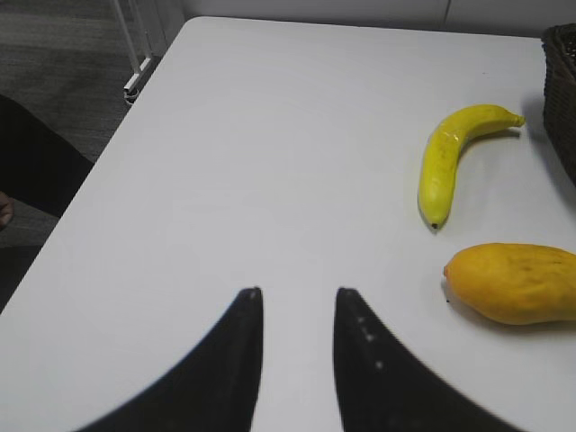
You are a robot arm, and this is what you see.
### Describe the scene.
A white table holds a yellow banana and a plump orange-yellow fruit on its right side, with part of a dark basket-like object at the right edge. Two dark gripper fingers reach in from the bottom, and a dark grey floor shows beyond the table on the left.

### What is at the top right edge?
It is a dark brown, basket-like object, only partly in view.

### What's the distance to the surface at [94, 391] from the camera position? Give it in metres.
0.323m

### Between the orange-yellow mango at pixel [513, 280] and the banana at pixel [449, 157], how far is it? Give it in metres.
0.138m

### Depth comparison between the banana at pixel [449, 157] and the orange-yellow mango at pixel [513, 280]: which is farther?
the banana

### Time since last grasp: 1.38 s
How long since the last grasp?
1.38 s

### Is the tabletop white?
Yes, it's white.

